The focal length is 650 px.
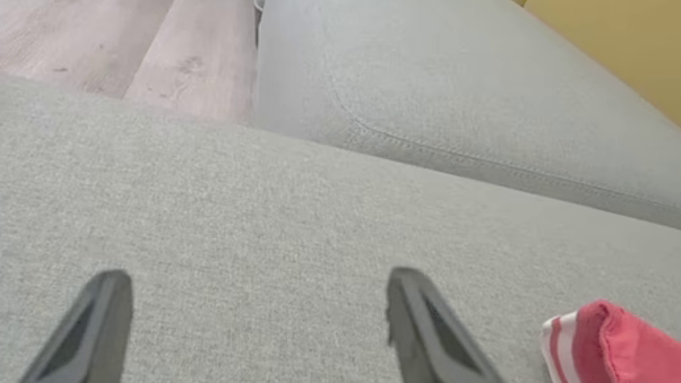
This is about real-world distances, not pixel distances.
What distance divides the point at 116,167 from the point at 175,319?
0.125 metres

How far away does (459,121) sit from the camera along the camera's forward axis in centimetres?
69.1

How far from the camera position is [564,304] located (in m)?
0.354

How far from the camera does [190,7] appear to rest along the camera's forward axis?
6.605 feet

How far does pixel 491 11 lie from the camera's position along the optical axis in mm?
1230

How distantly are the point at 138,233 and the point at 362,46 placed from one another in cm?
57.3

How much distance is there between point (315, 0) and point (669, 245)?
2.361ft

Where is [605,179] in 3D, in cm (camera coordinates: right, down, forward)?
(27.1, -1.1, 70.5)

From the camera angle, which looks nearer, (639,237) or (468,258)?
(468,258)

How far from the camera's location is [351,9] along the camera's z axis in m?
0.973

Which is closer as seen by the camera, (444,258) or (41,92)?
(444,258)

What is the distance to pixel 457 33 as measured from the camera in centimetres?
94.8

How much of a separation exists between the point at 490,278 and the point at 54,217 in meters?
0.226

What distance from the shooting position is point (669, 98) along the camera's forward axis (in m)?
1.080

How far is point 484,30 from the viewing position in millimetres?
1020

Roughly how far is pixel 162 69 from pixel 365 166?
1163 millimetres

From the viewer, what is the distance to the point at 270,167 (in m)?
0.404

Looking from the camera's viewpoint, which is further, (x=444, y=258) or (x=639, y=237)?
(x=639, y=237)

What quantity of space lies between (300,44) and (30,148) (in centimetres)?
63.2

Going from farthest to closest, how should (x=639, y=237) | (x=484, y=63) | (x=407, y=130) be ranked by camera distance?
(x=484, y=63) > (x=407, y=130) > (x=639, y=237)

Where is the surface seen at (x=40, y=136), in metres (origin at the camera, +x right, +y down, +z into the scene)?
(-0.172, -0.032, 0.354)

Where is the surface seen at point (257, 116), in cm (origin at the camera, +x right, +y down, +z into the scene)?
(-13.8, -12.4, 106.9)

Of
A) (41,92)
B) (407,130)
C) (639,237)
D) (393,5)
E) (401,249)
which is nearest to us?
(401,249)
